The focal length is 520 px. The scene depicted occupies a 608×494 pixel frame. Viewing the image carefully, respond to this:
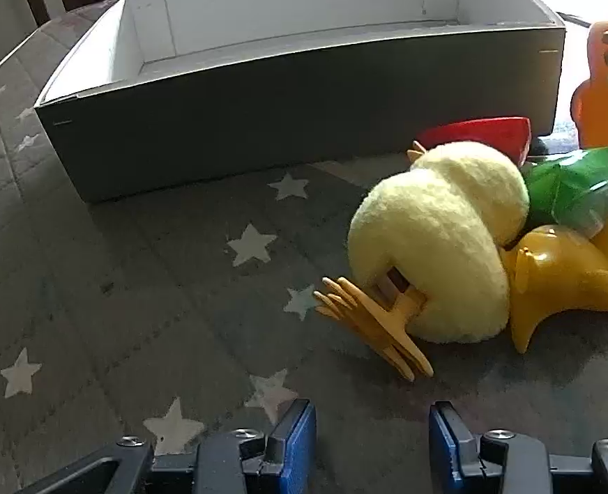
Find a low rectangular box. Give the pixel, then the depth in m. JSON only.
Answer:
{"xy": [294, 104], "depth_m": 0.252}

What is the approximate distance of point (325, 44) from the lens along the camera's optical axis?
9.07 inches

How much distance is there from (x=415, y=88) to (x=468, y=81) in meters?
0.03

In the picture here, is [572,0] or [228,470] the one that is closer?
[228,470]

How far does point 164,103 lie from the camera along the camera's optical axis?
24.4cm

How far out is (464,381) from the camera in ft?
0.58

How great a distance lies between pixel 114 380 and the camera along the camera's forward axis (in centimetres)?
20.4

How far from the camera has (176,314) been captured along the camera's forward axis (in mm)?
224

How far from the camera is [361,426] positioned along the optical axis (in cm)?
17.3

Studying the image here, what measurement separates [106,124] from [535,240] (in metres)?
0.21

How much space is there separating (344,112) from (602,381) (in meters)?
0.17

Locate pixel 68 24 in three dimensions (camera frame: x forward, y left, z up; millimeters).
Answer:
(637, 343, 319)

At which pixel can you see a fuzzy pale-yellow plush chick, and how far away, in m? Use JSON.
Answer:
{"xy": [441, 244], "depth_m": 0.161}

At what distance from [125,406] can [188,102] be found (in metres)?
0.14

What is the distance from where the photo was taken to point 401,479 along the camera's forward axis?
0.514 ft

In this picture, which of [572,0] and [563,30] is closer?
[563,30]

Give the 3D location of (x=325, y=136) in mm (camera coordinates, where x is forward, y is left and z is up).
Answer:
(268, -10, 58)

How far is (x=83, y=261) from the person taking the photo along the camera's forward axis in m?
0.26

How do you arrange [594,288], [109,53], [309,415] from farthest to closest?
[109,53], [594,288], [309,415]
